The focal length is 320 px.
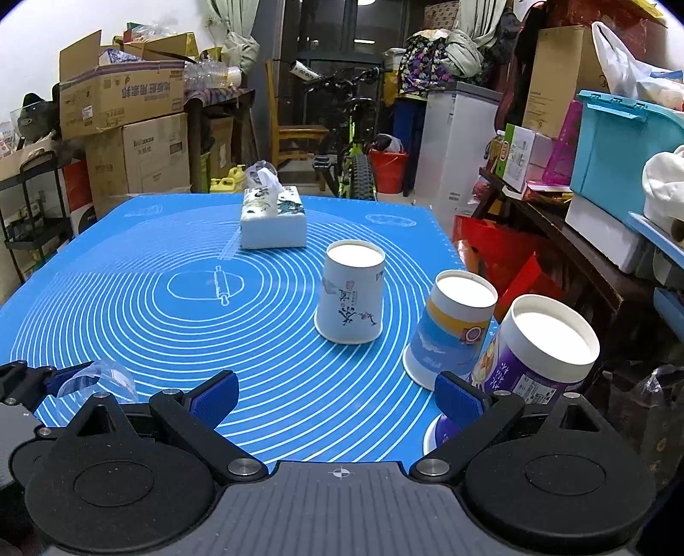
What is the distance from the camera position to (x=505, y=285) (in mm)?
968

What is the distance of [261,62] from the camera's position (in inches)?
63.44

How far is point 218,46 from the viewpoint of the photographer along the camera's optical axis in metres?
1.38

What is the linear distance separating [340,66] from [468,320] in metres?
3.10

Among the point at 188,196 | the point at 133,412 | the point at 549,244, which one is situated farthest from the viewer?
the point at 549,244

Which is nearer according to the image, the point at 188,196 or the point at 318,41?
the point at 188,196

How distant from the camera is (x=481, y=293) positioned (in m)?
0.22

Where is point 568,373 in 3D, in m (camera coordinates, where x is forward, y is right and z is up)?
(0.115, 0.101, -0.033)

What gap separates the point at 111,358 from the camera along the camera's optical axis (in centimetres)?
24.0

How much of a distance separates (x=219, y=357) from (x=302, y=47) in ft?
10.32

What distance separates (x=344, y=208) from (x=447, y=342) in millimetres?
408

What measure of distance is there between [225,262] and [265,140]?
1981 mm

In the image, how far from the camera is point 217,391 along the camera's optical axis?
11.0 centimetres

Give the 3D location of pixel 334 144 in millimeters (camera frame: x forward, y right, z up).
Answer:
(1601, -52, 854)

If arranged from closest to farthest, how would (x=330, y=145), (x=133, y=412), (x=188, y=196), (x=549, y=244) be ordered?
(x=133, y=412) → (x=188, y=196) → (x=549, y=244) → (x=330, y=145)

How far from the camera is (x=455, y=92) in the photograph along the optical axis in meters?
1.13

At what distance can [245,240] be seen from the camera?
1.341ft

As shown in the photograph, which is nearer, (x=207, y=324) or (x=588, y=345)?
(x=588, y=345)

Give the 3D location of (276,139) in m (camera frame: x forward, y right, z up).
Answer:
(1.837, -0.432, 1.037)

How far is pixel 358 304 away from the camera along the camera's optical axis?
270 millimetres

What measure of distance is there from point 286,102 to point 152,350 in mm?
2843

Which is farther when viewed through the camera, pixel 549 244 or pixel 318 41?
pixel 318 41

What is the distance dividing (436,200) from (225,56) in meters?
1.49
